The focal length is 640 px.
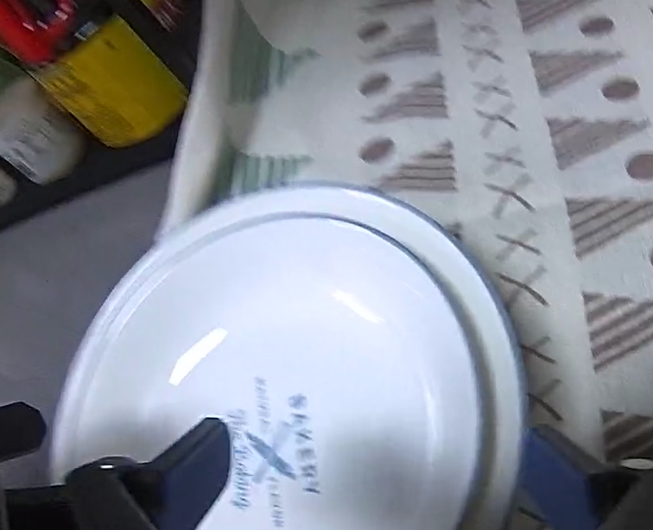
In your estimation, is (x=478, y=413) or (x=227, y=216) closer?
(x=478, y=413)

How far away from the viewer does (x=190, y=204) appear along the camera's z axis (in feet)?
1.071

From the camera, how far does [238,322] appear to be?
273 millimetres

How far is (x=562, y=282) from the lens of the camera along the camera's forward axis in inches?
9.40

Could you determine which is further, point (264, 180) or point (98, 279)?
point (98, 279)

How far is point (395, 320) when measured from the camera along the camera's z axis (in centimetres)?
23.2

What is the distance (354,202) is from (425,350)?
63mm

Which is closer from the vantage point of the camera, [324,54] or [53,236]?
[324,54]

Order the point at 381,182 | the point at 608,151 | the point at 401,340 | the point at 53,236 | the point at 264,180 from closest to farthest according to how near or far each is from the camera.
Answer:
the point at 401,340 < the point at 608,151 < the point at 381,182 < the point at 264,180 < the point at 53,236

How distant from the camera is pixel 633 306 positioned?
0.727 feet

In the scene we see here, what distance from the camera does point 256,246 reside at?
26.7cm

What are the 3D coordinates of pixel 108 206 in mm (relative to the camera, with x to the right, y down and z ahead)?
(-142, -38, 402)

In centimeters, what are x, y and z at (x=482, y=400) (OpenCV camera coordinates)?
(4.6, 4.1, 18.6)

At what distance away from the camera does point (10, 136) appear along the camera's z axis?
38.9cm

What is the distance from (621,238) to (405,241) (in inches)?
3.47

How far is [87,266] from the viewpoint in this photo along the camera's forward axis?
38.4cm

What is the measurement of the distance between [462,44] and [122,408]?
247 millimetres

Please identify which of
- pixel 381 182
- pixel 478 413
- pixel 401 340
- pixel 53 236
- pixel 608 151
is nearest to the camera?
pixel 478 413

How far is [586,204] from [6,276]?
15.15 inches

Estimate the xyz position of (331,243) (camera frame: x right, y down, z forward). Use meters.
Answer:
(0.002, -0.008, 0.249)

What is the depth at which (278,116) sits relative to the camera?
35.9 cm

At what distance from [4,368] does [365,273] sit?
10.84 inches

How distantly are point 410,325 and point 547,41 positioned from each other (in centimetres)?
17.3
